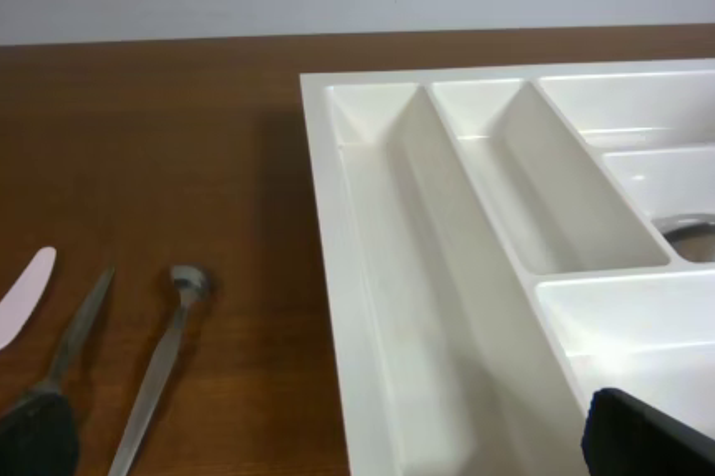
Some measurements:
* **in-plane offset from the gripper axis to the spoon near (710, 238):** 230 millimeters to the right, then 76 millimeters down
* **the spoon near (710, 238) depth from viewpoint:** 327 millimeters
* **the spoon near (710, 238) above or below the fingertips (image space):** above
